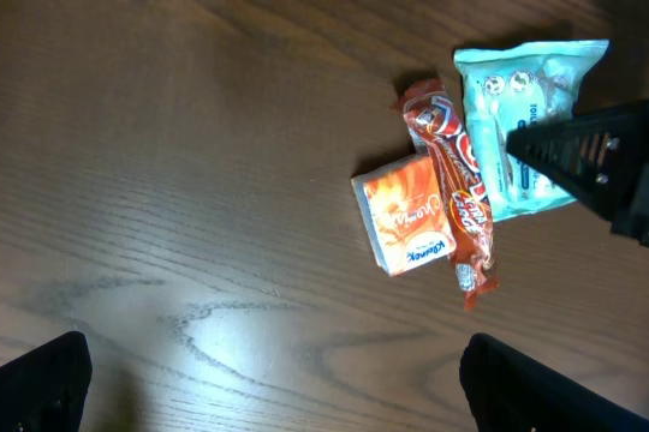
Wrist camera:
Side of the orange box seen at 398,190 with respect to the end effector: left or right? right
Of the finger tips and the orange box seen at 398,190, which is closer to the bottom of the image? the finger tips
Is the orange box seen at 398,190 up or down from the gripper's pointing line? down
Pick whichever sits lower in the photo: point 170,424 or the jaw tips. point 170,424
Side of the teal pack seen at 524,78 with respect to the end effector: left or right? right
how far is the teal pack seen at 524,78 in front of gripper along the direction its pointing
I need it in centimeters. 20.1
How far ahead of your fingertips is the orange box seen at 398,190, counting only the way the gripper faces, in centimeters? 17.0
